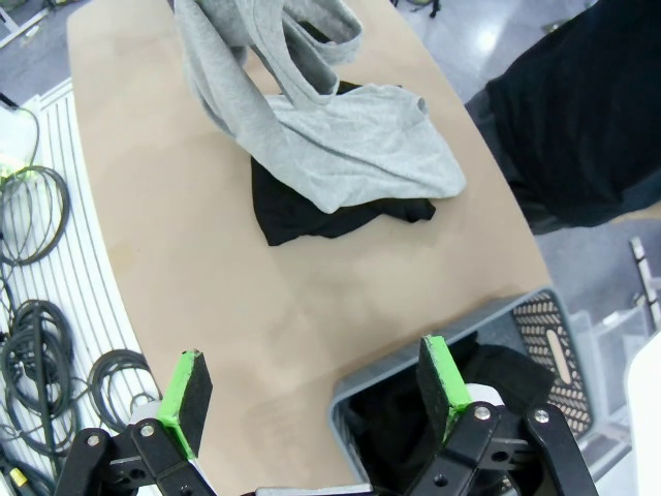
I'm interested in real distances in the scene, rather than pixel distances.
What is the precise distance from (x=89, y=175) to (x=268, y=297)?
354mm

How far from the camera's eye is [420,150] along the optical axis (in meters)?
0.49

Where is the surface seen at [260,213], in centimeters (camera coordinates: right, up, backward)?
(-9.1, 5.7, -48.8)

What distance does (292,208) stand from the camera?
0.48 meters

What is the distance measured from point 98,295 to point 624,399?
7.003 ft

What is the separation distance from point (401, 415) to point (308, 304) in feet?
0.64

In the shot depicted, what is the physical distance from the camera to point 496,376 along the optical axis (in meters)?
0.34

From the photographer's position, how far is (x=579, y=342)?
4.252 feet

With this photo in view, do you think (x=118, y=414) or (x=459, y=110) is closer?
(x=459, y=110)

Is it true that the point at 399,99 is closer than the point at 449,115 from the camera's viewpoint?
Yes

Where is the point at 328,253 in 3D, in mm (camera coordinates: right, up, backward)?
(-2, 4, -508)

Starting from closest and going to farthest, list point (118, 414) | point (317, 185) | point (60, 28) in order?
point (317, 185), point (118, 414), point (60, 28)

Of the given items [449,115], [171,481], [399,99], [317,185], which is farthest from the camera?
[449,115]

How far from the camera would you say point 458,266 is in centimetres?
51.5

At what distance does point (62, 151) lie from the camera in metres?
0.66

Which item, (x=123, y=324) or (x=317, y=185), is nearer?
(x=317, y=185)

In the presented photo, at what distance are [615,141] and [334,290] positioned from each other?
0.45 m

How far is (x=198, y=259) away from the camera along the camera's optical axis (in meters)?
0.50

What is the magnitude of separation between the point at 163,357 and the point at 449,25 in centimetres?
186.2

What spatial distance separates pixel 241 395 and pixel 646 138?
642mm

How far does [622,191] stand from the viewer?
42.8cm

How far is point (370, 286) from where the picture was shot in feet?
1.66

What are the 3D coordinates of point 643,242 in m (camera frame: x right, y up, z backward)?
(1.654, 0.074, -1.486)
